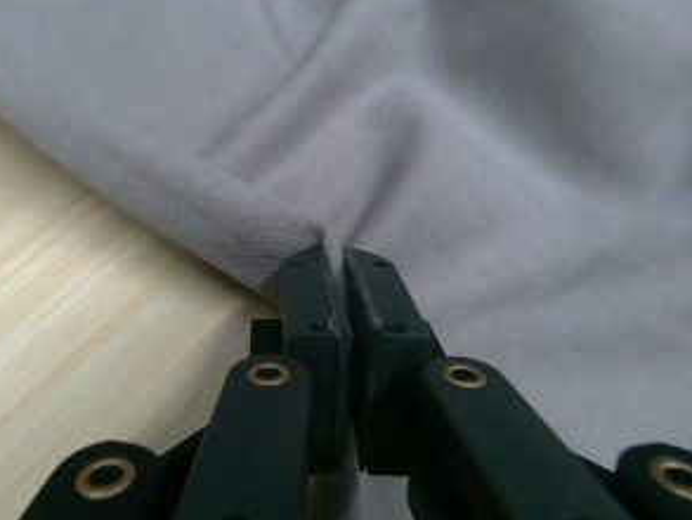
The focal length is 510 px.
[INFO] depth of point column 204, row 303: 11.2 cm
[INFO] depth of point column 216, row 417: 6.1 cm
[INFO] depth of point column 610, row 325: 11.8 cm
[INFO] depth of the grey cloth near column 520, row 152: 16.0 cm
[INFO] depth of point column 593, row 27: 18.1 cm
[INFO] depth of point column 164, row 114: 12.9 cm
